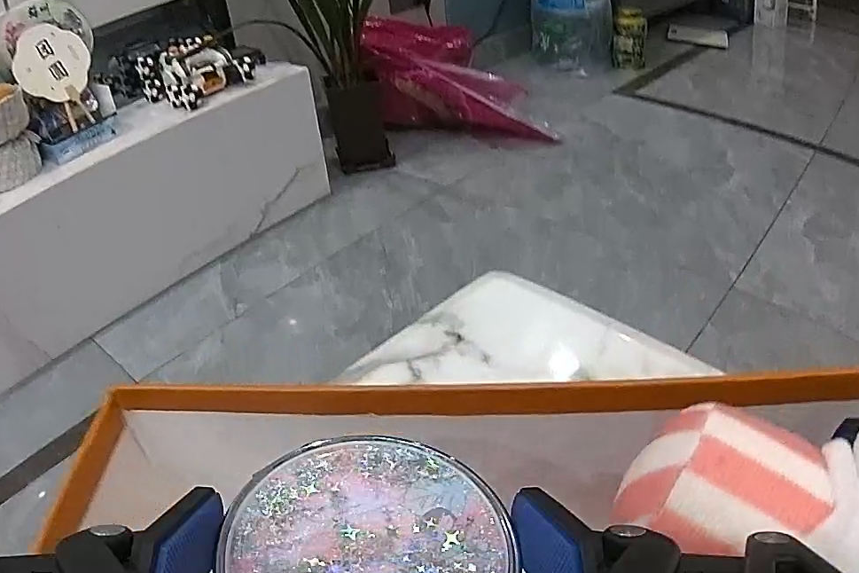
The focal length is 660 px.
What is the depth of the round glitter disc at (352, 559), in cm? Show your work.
Physical size: about 6.4 cm
Edge pixels: (214, 559), (519, 559)
Size in the image = 519 - 214 = 305 px
Depth = focal length * physical size / size in the image = 660 * 6.4 / 305 = 13.8 cm
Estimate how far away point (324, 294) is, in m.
1.17
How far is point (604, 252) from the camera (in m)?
1.15
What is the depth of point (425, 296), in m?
1.12
